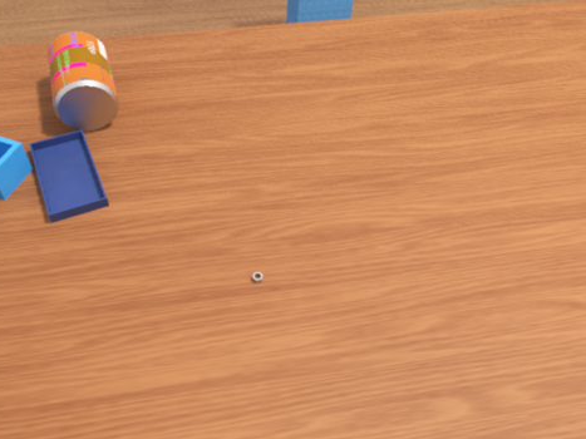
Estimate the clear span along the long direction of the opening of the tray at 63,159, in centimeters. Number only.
11.6
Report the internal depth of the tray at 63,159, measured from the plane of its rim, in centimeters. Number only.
1.1
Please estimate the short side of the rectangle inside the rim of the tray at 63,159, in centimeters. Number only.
5.9
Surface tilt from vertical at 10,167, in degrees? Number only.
0
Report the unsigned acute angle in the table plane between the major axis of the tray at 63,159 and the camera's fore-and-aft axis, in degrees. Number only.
29
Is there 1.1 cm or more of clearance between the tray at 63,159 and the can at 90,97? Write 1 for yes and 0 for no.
0
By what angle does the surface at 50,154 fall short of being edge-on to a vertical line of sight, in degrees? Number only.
90
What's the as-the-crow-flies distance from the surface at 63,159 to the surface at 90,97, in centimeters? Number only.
8.0
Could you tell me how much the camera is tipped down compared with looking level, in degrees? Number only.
50
